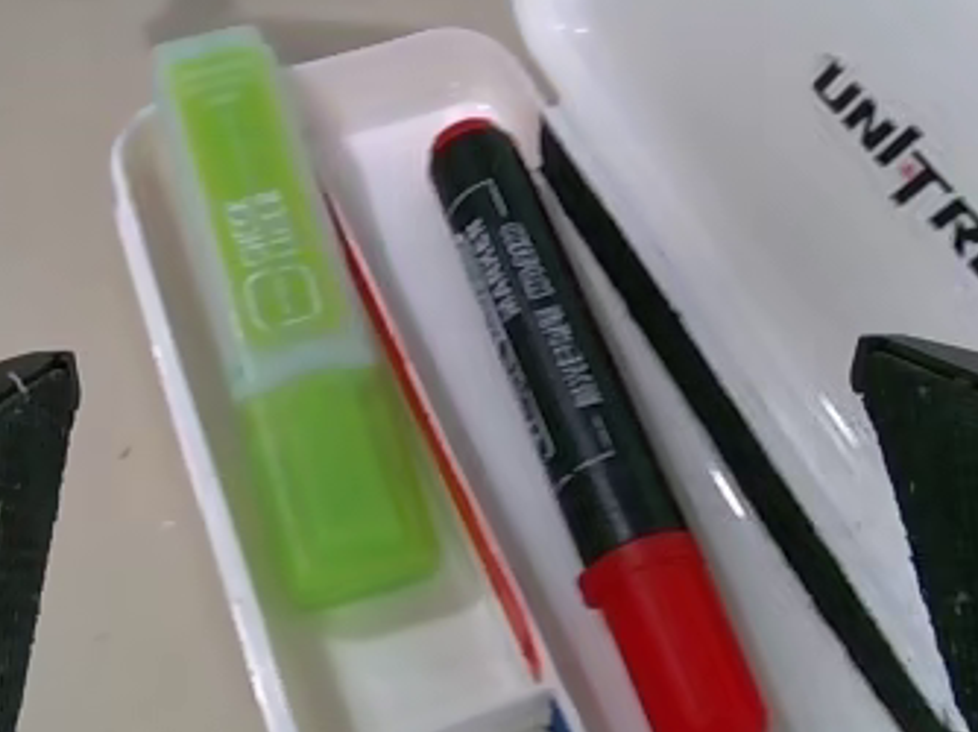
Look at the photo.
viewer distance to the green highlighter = 18.9 cm
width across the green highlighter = 2.5 cm
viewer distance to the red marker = 17.2 cm
